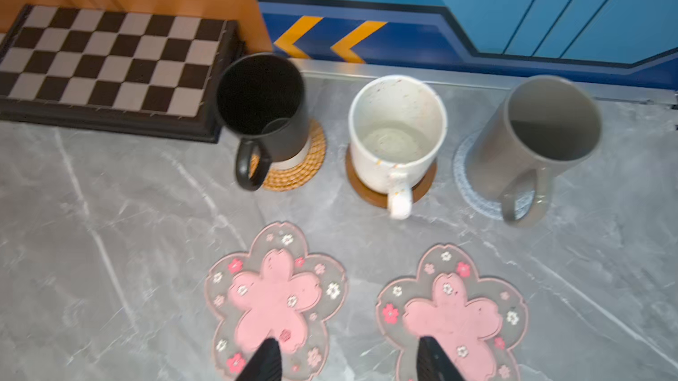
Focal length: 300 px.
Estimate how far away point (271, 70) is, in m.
0.315
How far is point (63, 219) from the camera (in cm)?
36.9
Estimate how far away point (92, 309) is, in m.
0.333
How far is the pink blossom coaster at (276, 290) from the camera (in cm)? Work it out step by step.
Real size ≈ 14.8 cm
Edges: (206, 297), (341, 304)
Apparent size = √((341 - 206)² + (304 - 297)²) = 135 px
Depth = focal length · real size / apparent size = 300 · 14.8 / 135 = 32.9 cm
